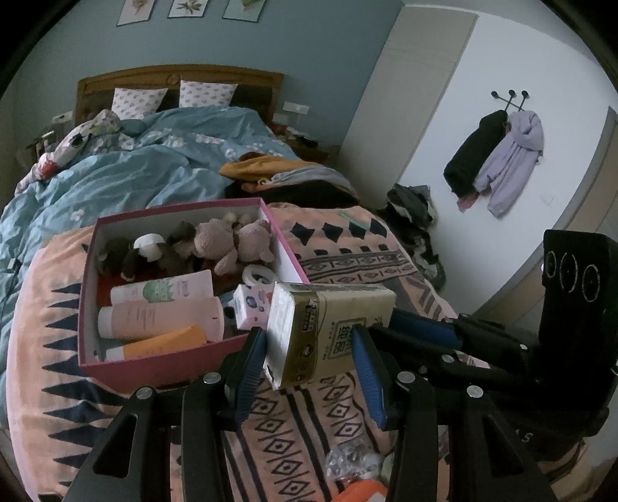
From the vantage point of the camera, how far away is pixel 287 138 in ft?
6.01

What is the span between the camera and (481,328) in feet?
0.42

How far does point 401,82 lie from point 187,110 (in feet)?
5.53

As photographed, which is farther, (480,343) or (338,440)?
(338,440)

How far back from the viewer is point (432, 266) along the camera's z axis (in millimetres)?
1511

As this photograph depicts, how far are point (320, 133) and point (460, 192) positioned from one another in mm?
1464

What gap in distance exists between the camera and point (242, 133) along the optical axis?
1.23m

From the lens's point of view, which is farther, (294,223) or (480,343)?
(294,223)

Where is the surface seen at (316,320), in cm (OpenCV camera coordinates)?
(0.3, 2.2, 10.5)

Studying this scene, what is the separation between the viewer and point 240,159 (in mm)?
872

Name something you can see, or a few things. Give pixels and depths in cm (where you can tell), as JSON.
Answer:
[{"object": "crumpled clear wrapper", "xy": [348, 460]}, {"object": "pink box", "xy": [155, 363], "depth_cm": 18.9}, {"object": "small flowered tissue packet", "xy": [251, 309], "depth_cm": 27.5}]

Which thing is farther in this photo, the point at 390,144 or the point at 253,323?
the point at 390,144

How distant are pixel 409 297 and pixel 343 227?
9.41 inches

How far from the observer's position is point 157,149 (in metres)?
0.75

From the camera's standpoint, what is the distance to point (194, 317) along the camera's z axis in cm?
25.9

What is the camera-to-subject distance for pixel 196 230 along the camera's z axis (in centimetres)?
30.6

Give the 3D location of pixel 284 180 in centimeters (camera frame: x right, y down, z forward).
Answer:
(-9.3, -32.5, 79.9)

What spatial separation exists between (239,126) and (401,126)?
126.4 centimetres
